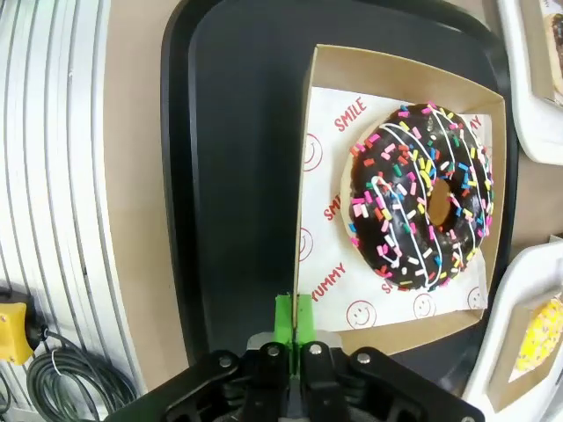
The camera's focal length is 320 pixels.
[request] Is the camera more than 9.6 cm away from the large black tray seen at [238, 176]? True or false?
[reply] true
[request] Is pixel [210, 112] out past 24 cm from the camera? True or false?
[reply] false
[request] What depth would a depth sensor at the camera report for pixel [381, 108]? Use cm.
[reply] 15.2 cm
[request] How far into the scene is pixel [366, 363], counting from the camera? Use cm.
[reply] 9.6 cm
